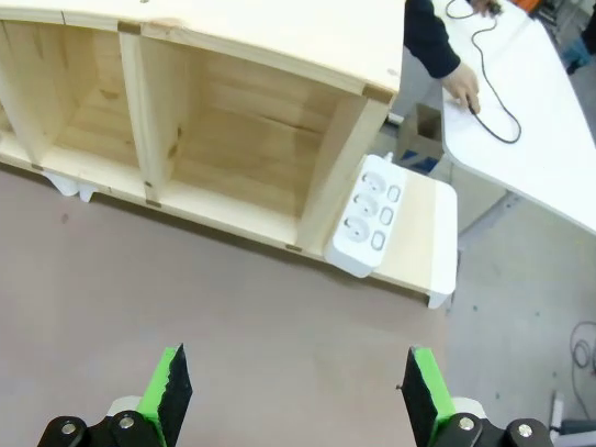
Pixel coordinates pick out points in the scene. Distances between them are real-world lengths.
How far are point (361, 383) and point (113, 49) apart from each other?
58.9 cm

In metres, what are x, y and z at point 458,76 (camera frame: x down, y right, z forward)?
(-0.333, 0.360, 0.807)

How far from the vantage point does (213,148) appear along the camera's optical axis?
54.1cm

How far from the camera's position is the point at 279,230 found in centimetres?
50.4

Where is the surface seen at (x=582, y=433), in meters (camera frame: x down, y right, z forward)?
(0.930, 1.326, 1.309)

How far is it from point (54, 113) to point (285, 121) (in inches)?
13.15

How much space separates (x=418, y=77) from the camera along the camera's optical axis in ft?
7.29

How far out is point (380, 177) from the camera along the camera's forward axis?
1.851 feet

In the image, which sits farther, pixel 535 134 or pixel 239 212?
pixel 535 134

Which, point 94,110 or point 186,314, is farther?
point 94,110

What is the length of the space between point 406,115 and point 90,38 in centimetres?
192.8

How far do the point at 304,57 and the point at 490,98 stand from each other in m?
0.88

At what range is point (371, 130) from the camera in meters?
0.30

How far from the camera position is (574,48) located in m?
2.96

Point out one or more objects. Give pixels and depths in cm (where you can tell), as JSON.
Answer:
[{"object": "brown bench", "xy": [147, 293], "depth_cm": 49.5}, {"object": "cable", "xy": [504, 107]}, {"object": "wooden shelf", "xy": [204, 73], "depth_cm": 50.9}, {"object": "white bench", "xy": [543, 159], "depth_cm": 88.3}]

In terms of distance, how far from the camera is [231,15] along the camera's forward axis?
0.888ft

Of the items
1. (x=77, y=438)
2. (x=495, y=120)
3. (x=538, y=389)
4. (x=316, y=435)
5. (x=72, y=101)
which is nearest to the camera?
(x=77, y=438)

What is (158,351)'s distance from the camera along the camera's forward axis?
462mm
